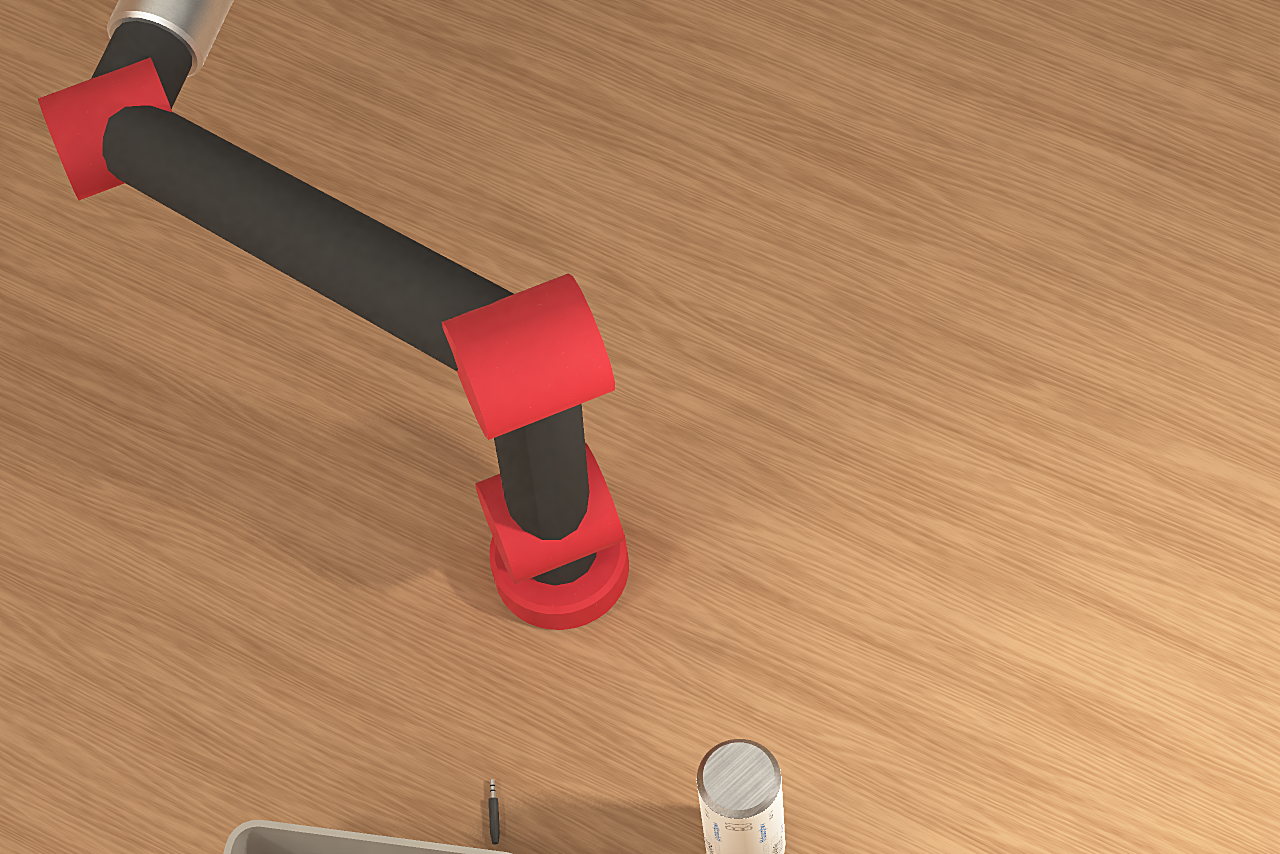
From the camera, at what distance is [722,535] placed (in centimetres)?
197.5

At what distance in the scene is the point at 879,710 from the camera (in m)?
1.906

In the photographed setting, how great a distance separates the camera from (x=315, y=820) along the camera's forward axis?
189.6 cm

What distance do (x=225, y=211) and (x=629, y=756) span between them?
1.525 feet

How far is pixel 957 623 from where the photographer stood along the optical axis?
6.337ft

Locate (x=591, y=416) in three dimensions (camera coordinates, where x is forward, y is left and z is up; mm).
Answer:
(2026, 35, 8)

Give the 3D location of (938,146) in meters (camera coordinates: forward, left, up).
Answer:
(2.113, -0.226, 0.212)

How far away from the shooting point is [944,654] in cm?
192.1

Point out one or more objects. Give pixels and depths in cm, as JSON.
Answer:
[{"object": "plug", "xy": [494, 814], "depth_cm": 188.2}]

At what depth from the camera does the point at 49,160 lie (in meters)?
2.161

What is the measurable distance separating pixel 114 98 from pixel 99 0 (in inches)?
16.80

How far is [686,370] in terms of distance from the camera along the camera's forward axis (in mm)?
2038

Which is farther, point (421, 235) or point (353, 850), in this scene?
point (421, 235)

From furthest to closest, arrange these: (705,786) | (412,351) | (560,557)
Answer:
(412,351) > (560,557) > (705,786)

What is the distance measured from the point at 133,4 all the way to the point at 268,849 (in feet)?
1.874

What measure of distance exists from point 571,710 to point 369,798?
0.150m

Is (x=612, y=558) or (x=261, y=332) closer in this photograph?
(x=612, y=558)

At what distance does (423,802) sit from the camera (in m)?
1.897
